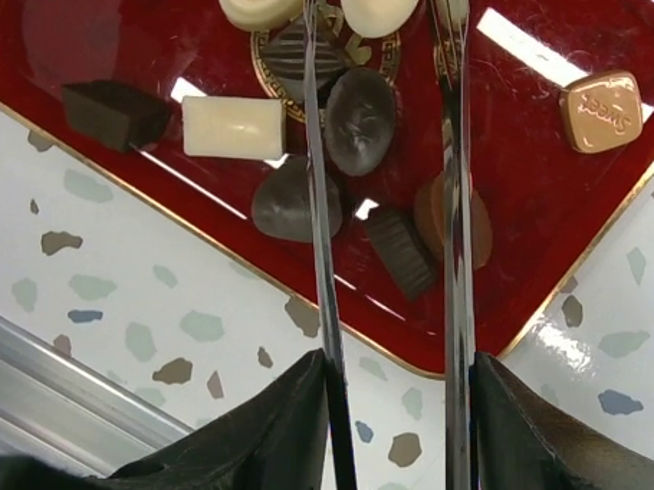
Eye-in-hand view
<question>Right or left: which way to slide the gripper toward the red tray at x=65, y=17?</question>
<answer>left</answer>
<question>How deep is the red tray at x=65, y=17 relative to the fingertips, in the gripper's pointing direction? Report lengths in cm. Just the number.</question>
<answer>13.2</answer>
